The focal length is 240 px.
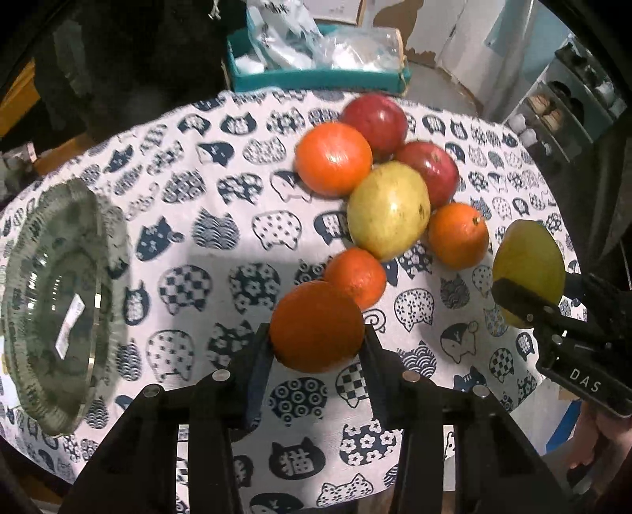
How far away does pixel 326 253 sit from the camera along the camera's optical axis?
0.654 ft

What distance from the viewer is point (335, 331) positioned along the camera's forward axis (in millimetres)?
95

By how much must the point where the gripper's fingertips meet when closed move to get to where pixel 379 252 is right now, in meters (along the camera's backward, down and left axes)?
(-0.038, -0.045, -0.047)

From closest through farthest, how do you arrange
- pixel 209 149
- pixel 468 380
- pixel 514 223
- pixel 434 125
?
pixel 514 223 < pixel 468 380 < pixel 209 149 < pixel 434 125

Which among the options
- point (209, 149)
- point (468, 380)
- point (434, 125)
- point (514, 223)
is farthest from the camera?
point (434, 125)

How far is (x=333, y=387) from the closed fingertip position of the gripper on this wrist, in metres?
0.062

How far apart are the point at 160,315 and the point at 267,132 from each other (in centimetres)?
20.0

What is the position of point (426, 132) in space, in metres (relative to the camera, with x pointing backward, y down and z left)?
(-0.262, -0.179, -0.150)

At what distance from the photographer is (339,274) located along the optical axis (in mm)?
158

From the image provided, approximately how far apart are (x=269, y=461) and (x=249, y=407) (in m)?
0.113

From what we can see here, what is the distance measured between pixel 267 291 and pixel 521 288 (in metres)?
0.175

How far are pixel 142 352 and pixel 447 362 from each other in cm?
24.4

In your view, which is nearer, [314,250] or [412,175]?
[412,175]

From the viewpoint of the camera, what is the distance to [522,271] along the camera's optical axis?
0.361 feet

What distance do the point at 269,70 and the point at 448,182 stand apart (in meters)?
0.408

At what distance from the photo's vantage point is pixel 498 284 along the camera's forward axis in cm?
12.3

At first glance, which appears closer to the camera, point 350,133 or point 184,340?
point 184,340

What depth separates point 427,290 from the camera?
0.204m

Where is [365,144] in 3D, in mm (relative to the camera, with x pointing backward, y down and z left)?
(-180, -101, -43)

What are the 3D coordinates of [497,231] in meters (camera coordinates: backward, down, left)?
(-0.244, -0.045, -0.235)

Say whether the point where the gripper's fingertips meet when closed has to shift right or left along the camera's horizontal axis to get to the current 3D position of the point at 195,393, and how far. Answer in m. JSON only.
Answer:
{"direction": "left", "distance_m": 0.037}

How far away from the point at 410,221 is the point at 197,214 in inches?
6.22

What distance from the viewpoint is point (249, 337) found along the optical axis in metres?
0.161

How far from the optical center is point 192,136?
0.190 metres

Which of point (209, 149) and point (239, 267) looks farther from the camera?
point (209, 149)

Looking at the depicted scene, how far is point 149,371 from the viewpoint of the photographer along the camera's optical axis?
131 millimetres

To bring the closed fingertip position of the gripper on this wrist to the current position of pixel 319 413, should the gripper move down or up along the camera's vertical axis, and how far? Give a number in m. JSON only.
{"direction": "down", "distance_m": 0.070}
